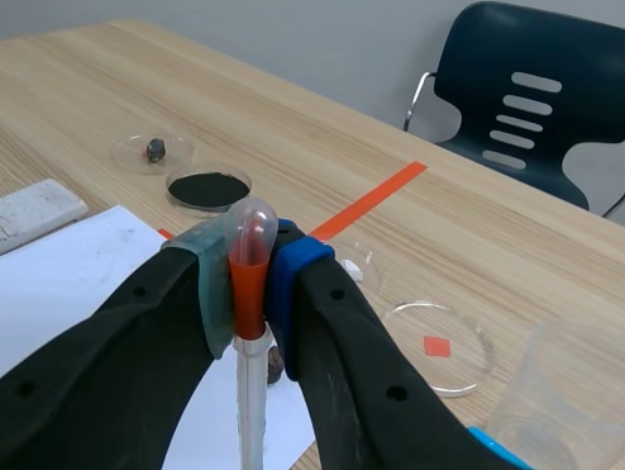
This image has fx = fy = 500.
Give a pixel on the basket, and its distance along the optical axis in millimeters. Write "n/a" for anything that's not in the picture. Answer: n/a
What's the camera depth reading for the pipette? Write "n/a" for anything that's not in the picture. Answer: 123 mm or so.
